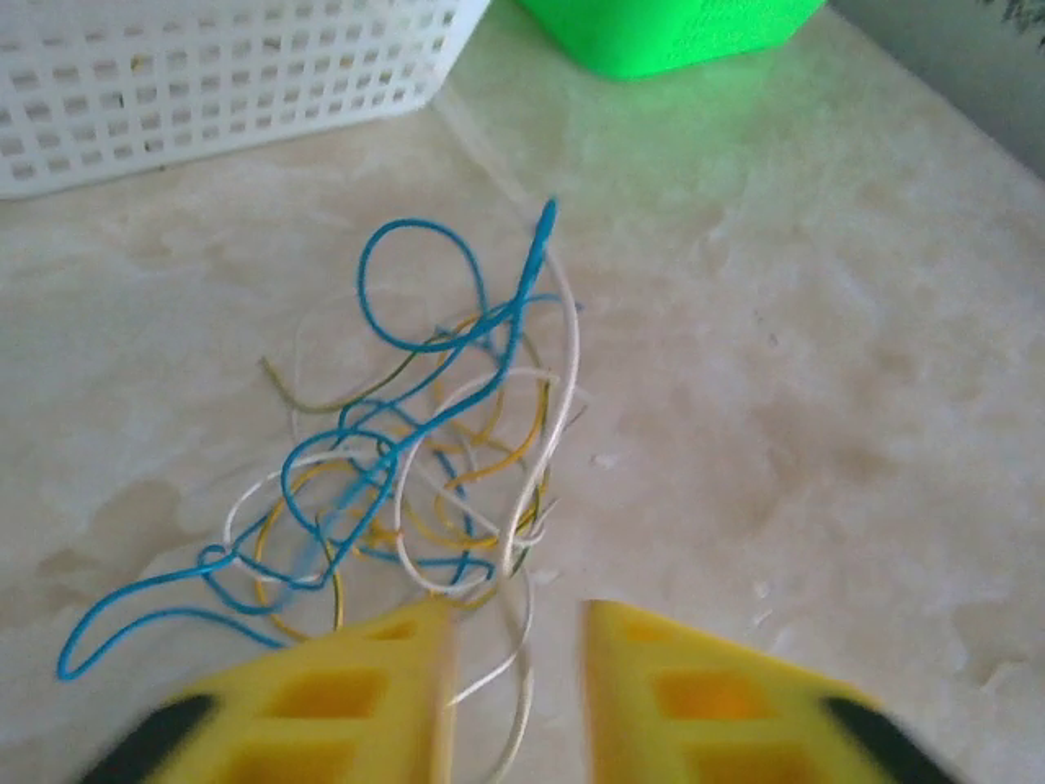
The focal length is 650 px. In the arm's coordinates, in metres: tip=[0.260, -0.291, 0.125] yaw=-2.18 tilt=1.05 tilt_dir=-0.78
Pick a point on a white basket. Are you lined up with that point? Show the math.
White basket: at (118, 89)
Spot straight below the gripper: (402, 716)
Offset right in the picture ≈ -0.115 m
Offset up in the picture ≈ 0.167 m
Picture right, in the arm's axes = (cos(yaw), sin(yaw)) = (cos(-2.18), sin(-2.18)) = (-0.572, -0.820)
Picture up, in the arm's axes = (-sin(yaw), cos(yaw)) = (0.820, -0.572)
Move = offset right * picture right + offset up * picture up = -0.115 * (-0.572, -0.820) + 0.167 * (0.820, -0.572) = (0.203, -0.001) m
New position = tip + move = (0.260, -0.291) + (0.203, -0.001) = (0.463, -0.292) m
Length of the move = sqrt(0.203^2 + (-0.001)^2) = 0.203 m
Lined up (within 0.02 m)? 0.203 >= 0.02, so no
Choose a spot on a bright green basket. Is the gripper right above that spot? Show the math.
Bright green basket: at (626, 40)
Spot straight below the gripper: (402, 716)
Offset right in the picture ≈ 0.078 m
Offset up in the picture ≈ 0.319 m
Picture right, in the arm's axes = (cos(yaw), sin(yaw)) = (cos(-2.18), sin(-2.18)) = (-0.572, -0.820)
Picture up, in the arm's axes = (-sin(yaw), cos(yaw)) = (0.820, -0.572)
Move = offset right * picture right + offset up * picture up = 0.078 * (-0.572, -0.820) + 0.319 * (0.820, -0.572) = (0.217, -0.246) m
New position = tip + move = (0.260, -0.291) + (0.217, -0.246) = (0.477, -0.537) m
Length of the move = sqrt(0.217^2 + (-0.246)^2) = 0.328 m
Lined up (within 0.02 m)? 0.328 >= 0.02, so no
